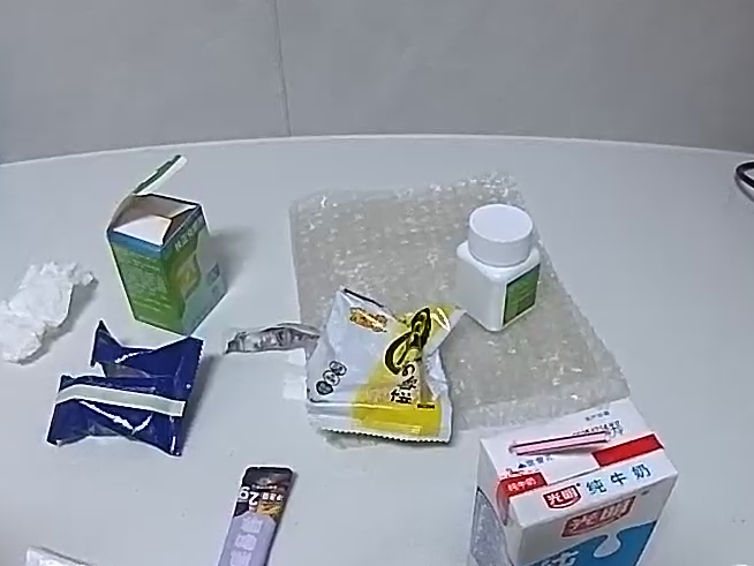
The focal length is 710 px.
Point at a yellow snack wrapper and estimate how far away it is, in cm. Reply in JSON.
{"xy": [386, 376], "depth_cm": 39.0}
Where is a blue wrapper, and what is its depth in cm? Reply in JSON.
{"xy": [120, 401], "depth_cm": 37.8}
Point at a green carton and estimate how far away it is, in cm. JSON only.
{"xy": [165, 265], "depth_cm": 39.7}
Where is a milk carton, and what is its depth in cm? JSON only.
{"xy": [567, 537], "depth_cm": 25.3}
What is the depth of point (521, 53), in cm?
53.9
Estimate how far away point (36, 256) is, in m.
0.506
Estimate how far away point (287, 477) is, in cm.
36.2
